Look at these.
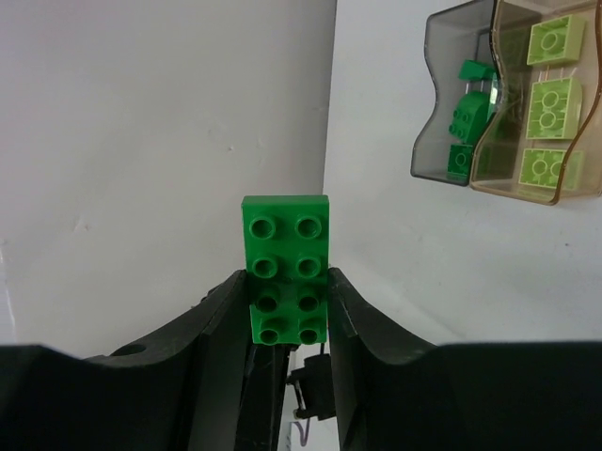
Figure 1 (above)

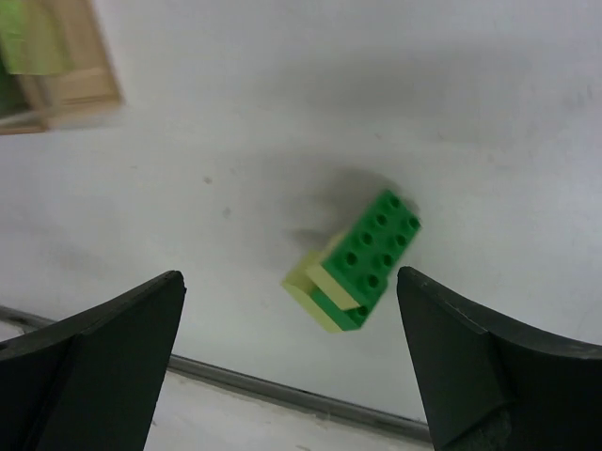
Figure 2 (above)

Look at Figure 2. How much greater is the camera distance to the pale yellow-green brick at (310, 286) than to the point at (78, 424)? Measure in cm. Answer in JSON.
{"result_cm": 12.7}
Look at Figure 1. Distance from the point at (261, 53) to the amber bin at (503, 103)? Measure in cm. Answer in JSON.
{"result_cm": 50.8}
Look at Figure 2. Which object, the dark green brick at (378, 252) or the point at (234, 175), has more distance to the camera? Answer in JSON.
{"result": "point at (234, 175)"}
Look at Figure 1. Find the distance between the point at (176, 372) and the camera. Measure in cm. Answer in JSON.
{"result_cm": 6.2}
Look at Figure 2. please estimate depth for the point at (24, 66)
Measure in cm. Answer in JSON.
{"result_cm": 24.9}
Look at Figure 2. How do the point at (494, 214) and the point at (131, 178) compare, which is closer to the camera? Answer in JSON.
{"result": "point at (494, 214)"}
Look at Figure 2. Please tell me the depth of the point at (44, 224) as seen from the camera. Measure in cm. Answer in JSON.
{"result_cm": 37.5}
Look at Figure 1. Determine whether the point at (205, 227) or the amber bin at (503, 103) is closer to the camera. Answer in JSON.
{"result": "amber bin at (503, 103)"}
